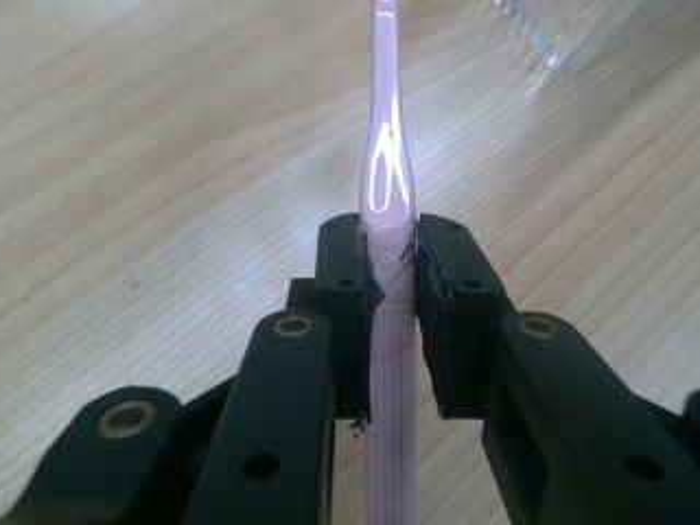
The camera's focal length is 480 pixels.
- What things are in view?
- Black gripper, lilac handle, clear object, wood-grain surface
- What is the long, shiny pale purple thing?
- It looks like the handle of a toothbrush.
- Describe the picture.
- A black robotic gripper holds a slim lilac handle above a light wood-grain surface, with a clear object in the top corner.
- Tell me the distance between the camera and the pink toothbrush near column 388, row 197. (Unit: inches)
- 3.9 inches
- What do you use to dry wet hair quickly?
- A hair dryer
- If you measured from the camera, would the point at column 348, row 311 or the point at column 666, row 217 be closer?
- The point at column 348, row 311
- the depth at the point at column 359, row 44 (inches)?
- 7.5 inches
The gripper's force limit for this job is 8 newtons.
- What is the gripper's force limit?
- The force limit is 8 newtons.
